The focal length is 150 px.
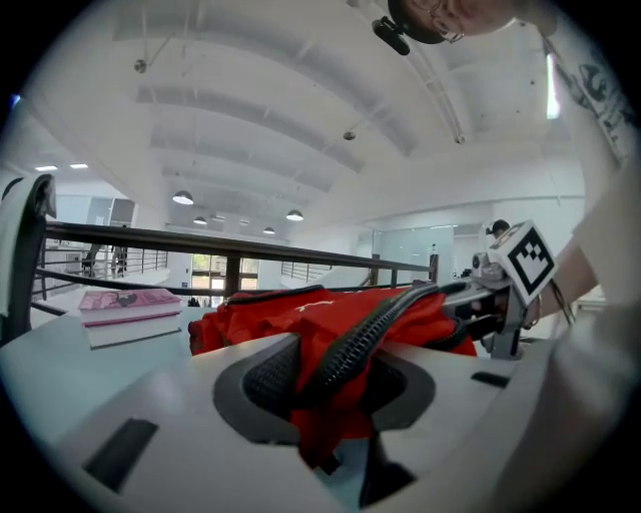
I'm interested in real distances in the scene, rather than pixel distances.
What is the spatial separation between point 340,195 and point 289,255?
14.745ft

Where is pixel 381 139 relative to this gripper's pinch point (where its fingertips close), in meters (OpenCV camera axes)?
(1.200, -2.452, 2.443)

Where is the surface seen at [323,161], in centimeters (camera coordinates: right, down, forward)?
(1.4, -260.4, 378.6)

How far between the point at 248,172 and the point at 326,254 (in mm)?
4694

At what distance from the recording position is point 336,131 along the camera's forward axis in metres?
2.725

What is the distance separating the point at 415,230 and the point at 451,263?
4.944ft

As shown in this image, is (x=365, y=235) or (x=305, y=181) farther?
(x=365, y=235)

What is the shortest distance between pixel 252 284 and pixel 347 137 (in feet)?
25.709

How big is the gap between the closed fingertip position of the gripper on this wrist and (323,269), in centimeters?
552.8

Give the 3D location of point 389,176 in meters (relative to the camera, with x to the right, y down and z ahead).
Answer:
(1.631, -1.937, 3.282)

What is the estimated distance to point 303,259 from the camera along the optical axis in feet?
2.597

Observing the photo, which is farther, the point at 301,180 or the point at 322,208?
the point at 322,208

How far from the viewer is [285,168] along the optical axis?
4151 mm

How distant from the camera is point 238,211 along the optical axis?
596.8cm

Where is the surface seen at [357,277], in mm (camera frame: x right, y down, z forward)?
(838, 518, 3589)

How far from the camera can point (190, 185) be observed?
160.77 inches

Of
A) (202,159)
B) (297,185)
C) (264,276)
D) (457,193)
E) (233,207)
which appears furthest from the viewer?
(264,276)

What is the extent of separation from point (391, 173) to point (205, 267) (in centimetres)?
853.0

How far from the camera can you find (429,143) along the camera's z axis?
2347mm

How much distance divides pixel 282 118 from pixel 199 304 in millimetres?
8180

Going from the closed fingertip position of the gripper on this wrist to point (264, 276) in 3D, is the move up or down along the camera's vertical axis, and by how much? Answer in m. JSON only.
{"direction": "down", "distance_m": 1.034}

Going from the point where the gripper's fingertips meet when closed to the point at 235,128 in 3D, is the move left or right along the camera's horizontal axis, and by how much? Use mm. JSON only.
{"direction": "left", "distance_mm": 1962}

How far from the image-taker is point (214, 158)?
321.0cm

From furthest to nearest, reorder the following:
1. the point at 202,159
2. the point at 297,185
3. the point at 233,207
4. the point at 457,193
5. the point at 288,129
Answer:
the point at 233,207 → the point at 297,185 → the point at 202,159 → the point at 288,129 → the point at 457,193

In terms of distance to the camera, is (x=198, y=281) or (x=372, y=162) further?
(x=198, y=281)

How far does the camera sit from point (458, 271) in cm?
488.0

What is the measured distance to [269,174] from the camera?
13.913 feet
